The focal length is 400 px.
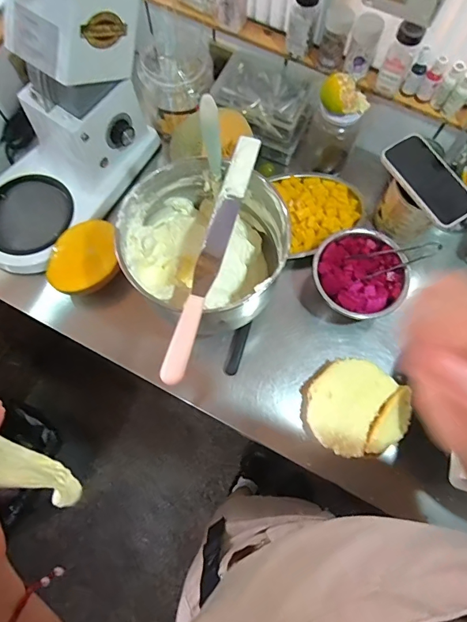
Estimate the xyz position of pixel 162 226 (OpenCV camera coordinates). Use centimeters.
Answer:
(-11.0, -13.1, 62.8)

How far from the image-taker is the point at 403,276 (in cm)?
66.9

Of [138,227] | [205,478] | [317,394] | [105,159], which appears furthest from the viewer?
[205,478]

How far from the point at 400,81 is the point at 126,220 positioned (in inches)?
19.76

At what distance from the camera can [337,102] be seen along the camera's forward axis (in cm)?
63.1

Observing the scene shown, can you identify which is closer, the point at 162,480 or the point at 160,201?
the point at 160,201

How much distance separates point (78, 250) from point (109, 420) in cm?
89.4

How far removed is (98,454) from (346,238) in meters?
1.115

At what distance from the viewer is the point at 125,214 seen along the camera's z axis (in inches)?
21.53

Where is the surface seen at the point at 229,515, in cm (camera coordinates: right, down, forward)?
(-0.8, 35.5, 70.3)

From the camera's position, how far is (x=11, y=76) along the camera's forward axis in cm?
79.2

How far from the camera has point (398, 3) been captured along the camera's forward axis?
0.529m

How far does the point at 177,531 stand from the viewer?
1.302 meters

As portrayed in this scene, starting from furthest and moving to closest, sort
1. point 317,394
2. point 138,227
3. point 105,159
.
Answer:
point 105,159, point 317,394, point 138,227

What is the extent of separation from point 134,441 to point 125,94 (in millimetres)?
1101

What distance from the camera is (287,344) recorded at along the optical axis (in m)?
0.701

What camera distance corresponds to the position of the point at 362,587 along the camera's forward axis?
234 millimetres

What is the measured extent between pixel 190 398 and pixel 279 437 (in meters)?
0.158

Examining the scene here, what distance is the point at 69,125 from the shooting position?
0.649 m

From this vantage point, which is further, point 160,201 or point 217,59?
point 217,59

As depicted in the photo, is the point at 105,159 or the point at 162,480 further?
the point at 162,480

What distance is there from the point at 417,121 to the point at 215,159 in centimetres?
42.3

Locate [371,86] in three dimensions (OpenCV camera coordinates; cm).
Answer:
(23.7, -38.7, 69.4)
